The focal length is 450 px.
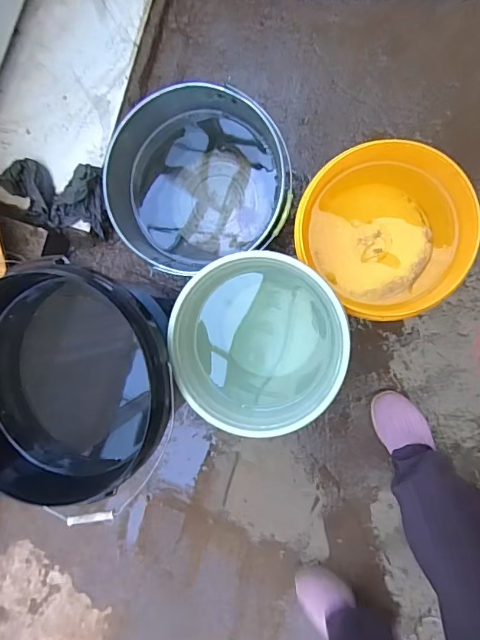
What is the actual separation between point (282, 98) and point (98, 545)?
1.062m

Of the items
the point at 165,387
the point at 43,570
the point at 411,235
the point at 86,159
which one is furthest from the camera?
the point at 43,570

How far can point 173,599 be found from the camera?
1038 millimetres

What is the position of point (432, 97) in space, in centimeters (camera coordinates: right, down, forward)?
(38.4, -44.4, 88.1)

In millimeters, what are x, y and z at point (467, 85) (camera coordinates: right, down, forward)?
(452, -464, 874)

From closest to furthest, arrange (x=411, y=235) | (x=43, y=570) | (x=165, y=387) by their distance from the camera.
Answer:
1. (x=165, y=387)
2. (x=411, y=235)
3. (x=43, y=570)

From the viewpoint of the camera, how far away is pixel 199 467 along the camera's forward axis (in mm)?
999

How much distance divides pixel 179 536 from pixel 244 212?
28.16 inches

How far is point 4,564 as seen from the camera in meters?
1.112

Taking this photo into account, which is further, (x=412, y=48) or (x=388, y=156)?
(x=412, y=48)

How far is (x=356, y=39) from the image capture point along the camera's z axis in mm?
899

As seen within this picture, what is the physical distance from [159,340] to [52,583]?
0.823 metres

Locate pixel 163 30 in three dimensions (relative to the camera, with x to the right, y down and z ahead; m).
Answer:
(-0.160, -0.605, 0.933)

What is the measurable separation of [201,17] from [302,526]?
3.607 feet

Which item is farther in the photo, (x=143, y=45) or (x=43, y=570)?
(x=43, y=570)

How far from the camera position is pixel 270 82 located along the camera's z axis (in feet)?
3.010

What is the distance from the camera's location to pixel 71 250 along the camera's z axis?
0.994 meters

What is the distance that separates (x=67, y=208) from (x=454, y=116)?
80.3 centimetres

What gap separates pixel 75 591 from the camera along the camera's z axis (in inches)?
42.67

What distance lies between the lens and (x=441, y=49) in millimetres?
866

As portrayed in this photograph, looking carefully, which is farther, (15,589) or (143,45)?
(15,589)

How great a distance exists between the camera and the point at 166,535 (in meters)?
1.018

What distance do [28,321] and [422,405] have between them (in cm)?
76.8
